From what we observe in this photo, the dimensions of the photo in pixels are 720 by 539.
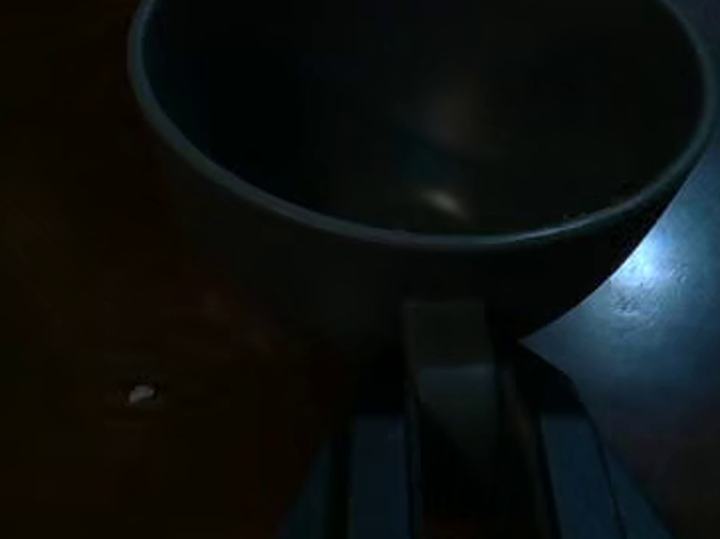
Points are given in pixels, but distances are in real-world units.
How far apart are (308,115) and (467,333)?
0.094m

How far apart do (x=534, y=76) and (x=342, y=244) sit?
0.308ft

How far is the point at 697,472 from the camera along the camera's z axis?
16.7 cm

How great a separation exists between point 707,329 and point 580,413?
12.0cm

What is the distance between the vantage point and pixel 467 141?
19.0cm

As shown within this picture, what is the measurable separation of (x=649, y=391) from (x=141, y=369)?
4.54 inches

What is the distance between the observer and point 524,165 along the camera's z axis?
0.598 ft

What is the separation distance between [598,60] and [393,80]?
4.7 cm

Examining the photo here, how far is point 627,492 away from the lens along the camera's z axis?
0.261 feet

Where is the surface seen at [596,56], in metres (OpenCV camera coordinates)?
(0.048, -0.044, 0.165)

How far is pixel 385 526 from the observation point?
73 mm

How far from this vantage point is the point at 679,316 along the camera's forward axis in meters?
0.197

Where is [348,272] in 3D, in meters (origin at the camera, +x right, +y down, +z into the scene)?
(-0.002, 0.000, 0.108)

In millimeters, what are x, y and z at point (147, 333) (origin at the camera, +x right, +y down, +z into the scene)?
(-50, 15, 190)

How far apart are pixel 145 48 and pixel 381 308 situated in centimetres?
5.8

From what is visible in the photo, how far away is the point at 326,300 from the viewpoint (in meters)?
0.113

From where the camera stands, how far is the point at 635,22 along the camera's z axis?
15.5cm

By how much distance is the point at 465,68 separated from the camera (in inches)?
7.31
